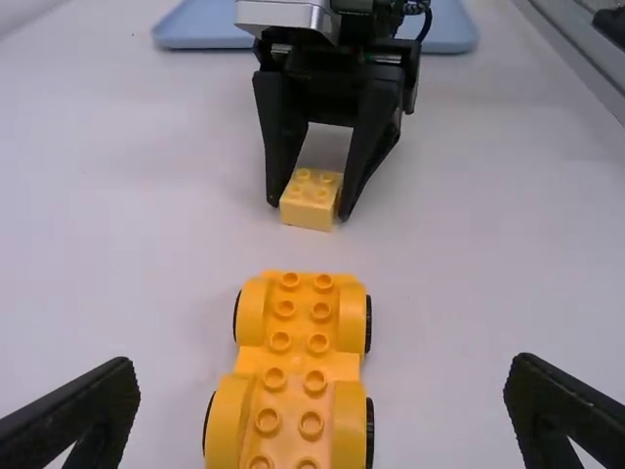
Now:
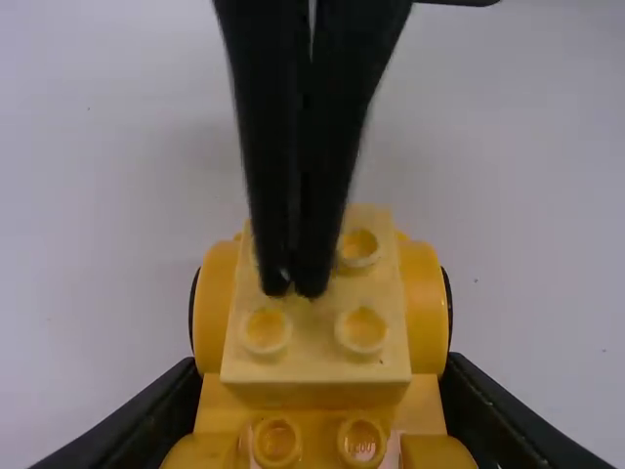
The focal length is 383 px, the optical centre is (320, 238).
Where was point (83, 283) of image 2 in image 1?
[177, 282]
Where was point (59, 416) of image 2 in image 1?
[166, 349]
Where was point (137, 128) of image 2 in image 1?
[209, 189]
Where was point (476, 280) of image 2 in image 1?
[406, 299]
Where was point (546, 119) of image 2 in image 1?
[479, 200]
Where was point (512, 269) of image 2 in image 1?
[430, 294]
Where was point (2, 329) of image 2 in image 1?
[134, 303]
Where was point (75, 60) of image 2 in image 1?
[170, 138]
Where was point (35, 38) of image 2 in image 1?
[144, 121]
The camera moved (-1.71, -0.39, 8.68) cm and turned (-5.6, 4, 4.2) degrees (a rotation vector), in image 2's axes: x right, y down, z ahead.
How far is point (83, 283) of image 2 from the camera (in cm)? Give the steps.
Same point in image 1: (177, 282)
Lens distortion: small
Corrected for the turn = (177, 282) rotated by (5.6, -4, -4.2) degrees = (149, 257)
Disparity in x = 149 - 83 = 66 px
Pixels from centre = 149 - 320 = -171 px
Depth = (focal length * move right - pixels from centre * move ahead) / disparity = (383 * (-1.71) - (-171) * 8.68) / 66 = (-654.93 - (-1484.28)) / 66 = 829.35 / 66 = 12.6 cm
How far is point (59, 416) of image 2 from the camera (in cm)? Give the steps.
Same point in image 1: (166, 349)
Lens distortion: small
Corrected for the turn = (166, 349) rotated by (5.6, -4, -4.2) degrees = (146, 324)
Disparity in y = 324 - 416 = -92 px
Pixels from centre = 324 - 238 = 86 px
Depth = (focal length * move down - pixels from centre * move ahead) / disparity = (383 * (-0.39) - 86 * 8.68) / (-92) = (-149.37 - 746.48) / (-92) = -895.85 / (-92) = 9.7 cm
